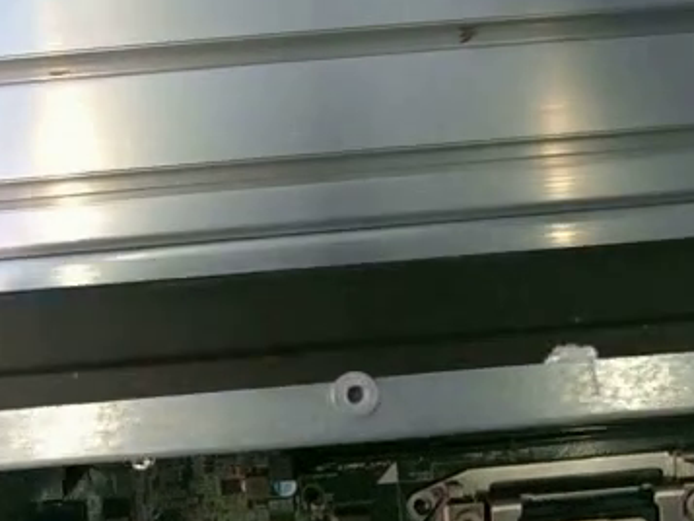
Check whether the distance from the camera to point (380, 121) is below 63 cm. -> yes
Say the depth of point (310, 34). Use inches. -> 10.0 in
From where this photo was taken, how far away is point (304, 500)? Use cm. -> 22.8 cm
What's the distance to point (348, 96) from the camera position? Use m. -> 0.259 m
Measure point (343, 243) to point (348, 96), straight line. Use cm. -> 4.9 cm
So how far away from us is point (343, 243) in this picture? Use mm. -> 260 mm
